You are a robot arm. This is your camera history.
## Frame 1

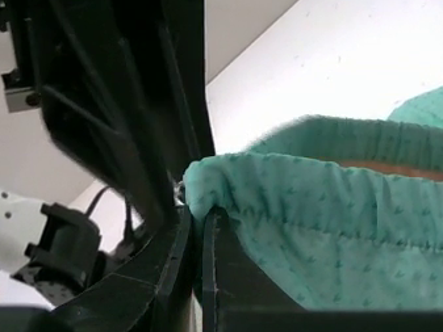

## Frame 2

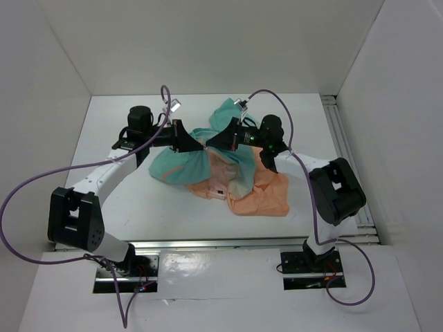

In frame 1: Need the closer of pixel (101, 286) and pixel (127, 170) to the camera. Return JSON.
{"estimate": "pixel (101, 286)"}
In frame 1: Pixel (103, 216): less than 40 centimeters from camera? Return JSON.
{"estimate": false}
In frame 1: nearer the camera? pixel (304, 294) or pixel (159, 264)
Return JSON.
{"estimate": "pixel (159, 264)"}
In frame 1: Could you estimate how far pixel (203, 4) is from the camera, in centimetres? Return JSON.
{"estimate_cm": 18.1}
